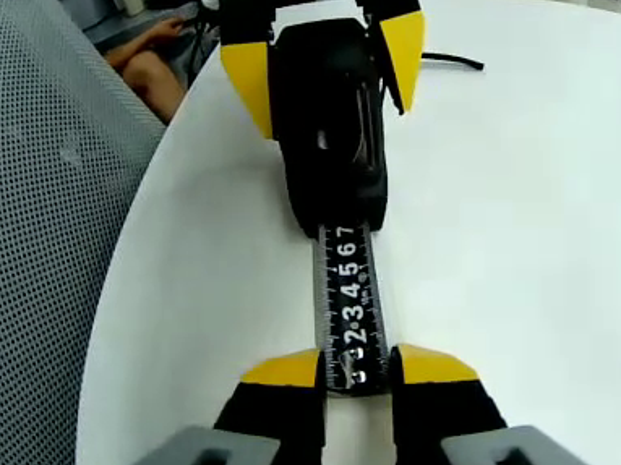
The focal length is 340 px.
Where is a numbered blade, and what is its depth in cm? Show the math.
Location: (351, 326)
Opposite edges: (318, 314), (381, 307)
Span in pixels = sqrt((381 - 318)^2 + (314 - 307)^2) = 63 px
True span: about 2.4 cm
Distance from the camera = focal length * true span / span in pixels = 340 * 2.4 / 63 = 13.0 cm
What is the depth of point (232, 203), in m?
0.185
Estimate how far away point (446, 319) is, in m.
0.134
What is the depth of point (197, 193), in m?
0.192
